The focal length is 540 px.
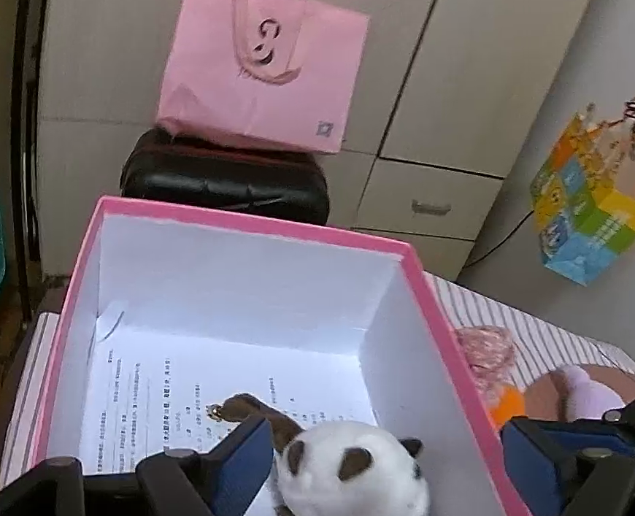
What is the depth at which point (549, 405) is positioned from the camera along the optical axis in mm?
431

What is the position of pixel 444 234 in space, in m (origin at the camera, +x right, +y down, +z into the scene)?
(0.311, -0.060, 1.323)

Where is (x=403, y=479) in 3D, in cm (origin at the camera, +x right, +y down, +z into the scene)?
(4.2, 11.1, 25.5)

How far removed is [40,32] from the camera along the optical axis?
0.863 meters

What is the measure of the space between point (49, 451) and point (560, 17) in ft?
3.853

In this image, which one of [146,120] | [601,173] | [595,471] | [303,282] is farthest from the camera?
[146,120]

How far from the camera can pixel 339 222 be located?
4.015 feet

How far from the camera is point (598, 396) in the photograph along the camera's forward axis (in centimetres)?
40.1

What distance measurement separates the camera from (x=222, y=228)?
32.9 centimetres

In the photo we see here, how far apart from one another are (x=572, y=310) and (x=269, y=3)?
31.32 inches

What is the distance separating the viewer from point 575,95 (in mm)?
1058

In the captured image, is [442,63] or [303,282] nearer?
[303,282]

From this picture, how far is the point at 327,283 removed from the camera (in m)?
0.366

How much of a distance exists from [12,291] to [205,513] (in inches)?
48.94

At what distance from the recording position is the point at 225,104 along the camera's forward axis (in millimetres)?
848

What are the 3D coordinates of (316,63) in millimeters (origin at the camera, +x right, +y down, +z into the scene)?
(-7, -322, 867)

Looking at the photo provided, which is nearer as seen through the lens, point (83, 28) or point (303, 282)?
point (303, 282)

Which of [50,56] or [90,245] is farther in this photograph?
[50,56]

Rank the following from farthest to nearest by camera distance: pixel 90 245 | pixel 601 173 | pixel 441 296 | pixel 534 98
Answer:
pixel 534 98 → pixel 601 173 → pixel 441 296 → pixel 90 245

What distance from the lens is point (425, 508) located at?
0.872ft

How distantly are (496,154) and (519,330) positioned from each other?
31.02 inches

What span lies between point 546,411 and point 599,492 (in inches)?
15.30

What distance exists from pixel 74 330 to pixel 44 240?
947mm
